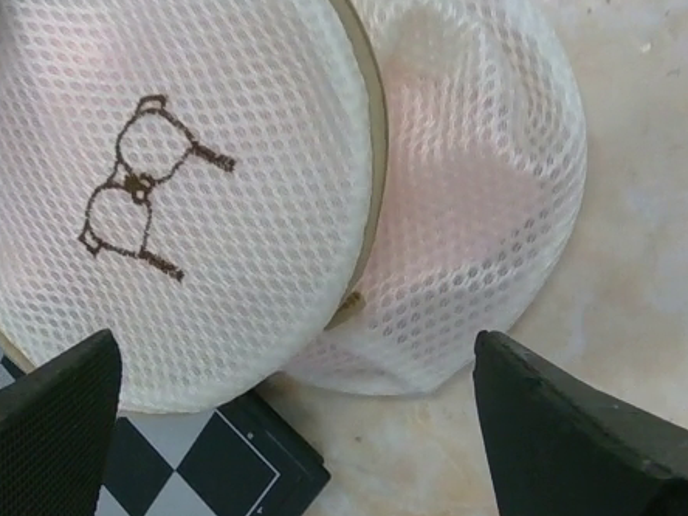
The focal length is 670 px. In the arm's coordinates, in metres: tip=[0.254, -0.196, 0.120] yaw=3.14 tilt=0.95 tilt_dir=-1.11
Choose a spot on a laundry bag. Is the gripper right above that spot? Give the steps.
Laundry bag: at (256, 140)
Spot straight below the gripper: (431, 310)
Error right in the image: about -0.037 m
Error up in the image: about 0.053 m
Image right, in the arm's axes = (cos(yaw), sin(yaw)) = (cos(3.14), sin(3.14)) = (-1.000, 0.002)
Image up, in the arm's axes = (-sin(yaw), cos(yaw)) = (-0.002, -1.000)
Move = error right * image right + error up * image up = -0.037 * (-1.000, 0.002) + 0.053 * (-0.002, -1.000) = (0.037, -0.053) m
Target = tip + move = (0.254, -0.196) + (0.037, -0.053) = (0.291, -0.249) m
Length of the move = sqrt(0.037^2 + (-0.053)^2) = 0.065 m
Lined up (within 0.02 m)? 0.065 >= 0.02, so no
